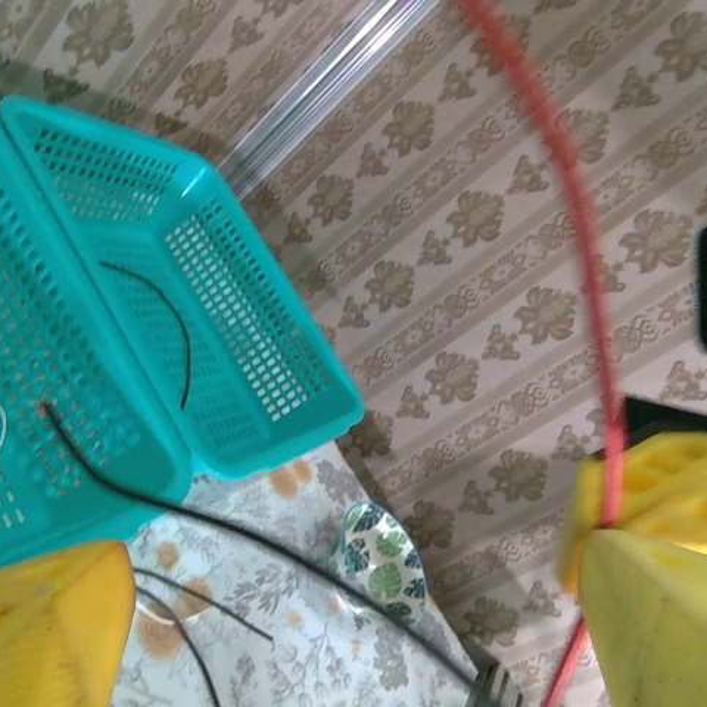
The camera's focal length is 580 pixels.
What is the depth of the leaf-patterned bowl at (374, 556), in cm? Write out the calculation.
Actual span ~ 10.4 cm
Edge pixels: (342, 529), (426, 586)
Span in pixels = sqrt((426 - 342)**2 + (586 - 529)**2) = 102 px
Distance from the camera = focal length * actual span / span in pixels = 580 * 10.4 / 102 = 59.1 cm
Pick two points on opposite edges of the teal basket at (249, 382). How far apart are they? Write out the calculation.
Actual span ~ 35.3 cm
Edge pixels: (82, 114), (295, 455)
Span in pixels = sqrt((295 - 82)**2 + (455 - 114)**2) = 402 px
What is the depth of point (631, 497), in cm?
13.2
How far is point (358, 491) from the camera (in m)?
0.70
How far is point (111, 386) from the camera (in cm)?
37.3
